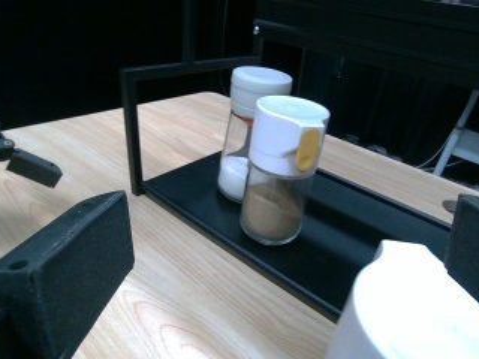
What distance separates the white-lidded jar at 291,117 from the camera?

About 23.7 cm

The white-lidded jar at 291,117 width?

About 5.2 cm

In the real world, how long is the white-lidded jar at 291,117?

About 13.3 cm

